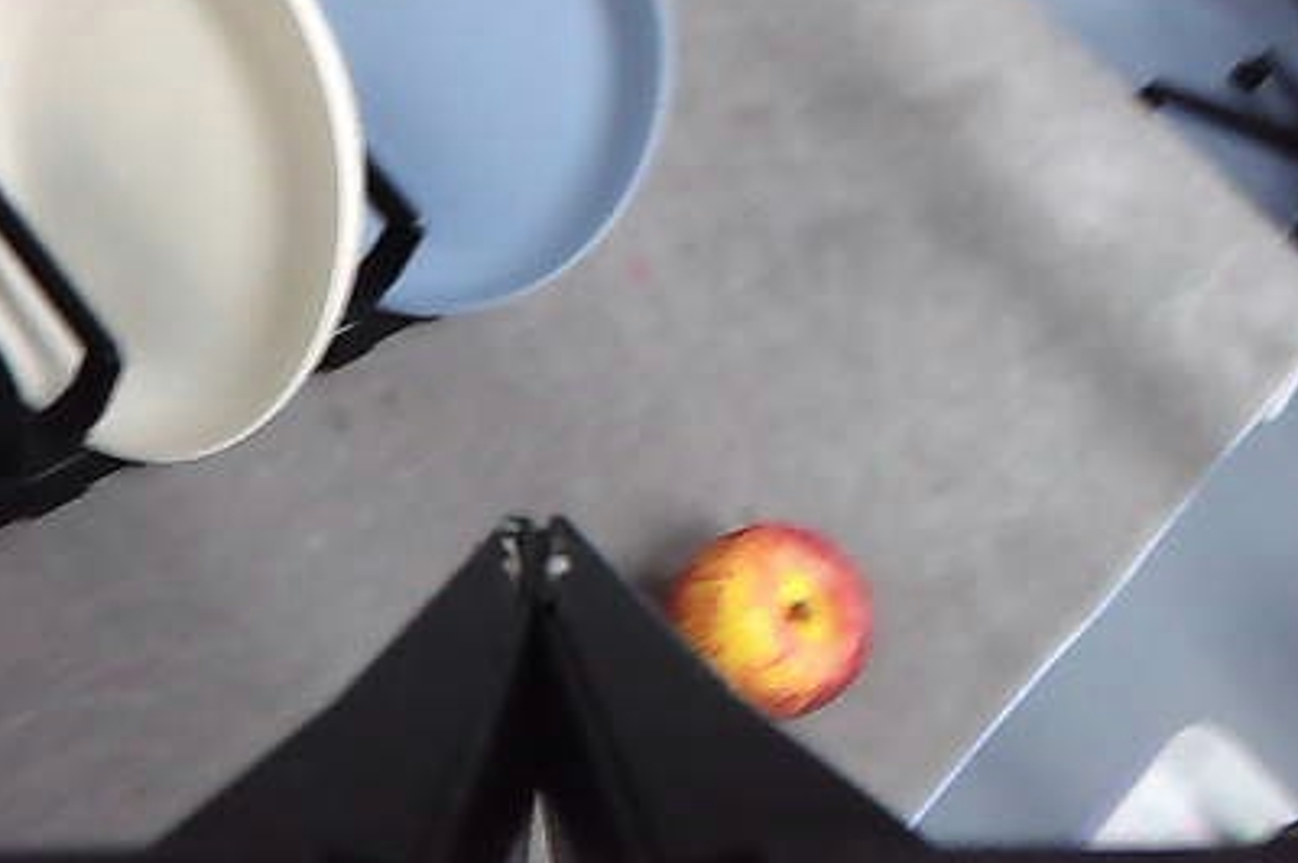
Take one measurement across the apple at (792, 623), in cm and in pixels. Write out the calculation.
Real size ≈ 7.1 cm
Edges: (710, 541), (848, 679)
Size in the image = √((848 − 710)² + (679 − 541)²) = 195 px
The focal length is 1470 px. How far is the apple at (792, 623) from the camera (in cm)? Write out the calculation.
Distance = focal length × real size ÷ size in the image = 1470 × 7.1 ÷ 195 = 53.5 cm
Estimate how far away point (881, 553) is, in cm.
65.7
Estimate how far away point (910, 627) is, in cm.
63.8
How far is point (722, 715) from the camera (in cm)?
9.4
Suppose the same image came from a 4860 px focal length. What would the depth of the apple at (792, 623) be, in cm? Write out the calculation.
Distance = focal length × real size ÷ size in the image = 4860 × 7.1 ÷ 195 = 177.0 cm
